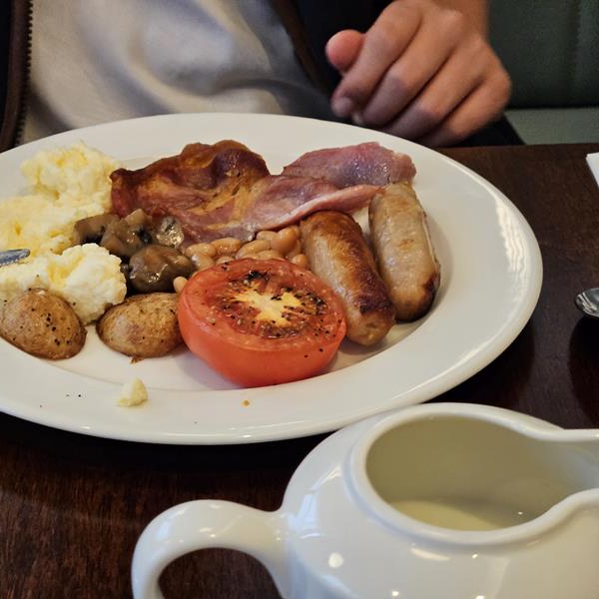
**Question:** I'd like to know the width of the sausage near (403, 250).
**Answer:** About 2.7 cm.

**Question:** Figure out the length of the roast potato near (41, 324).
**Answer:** About 4.0 cm.

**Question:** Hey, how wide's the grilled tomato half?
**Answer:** About 7.2 cm.

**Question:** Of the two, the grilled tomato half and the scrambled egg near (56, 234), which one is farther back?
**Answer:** The scrambled egg.

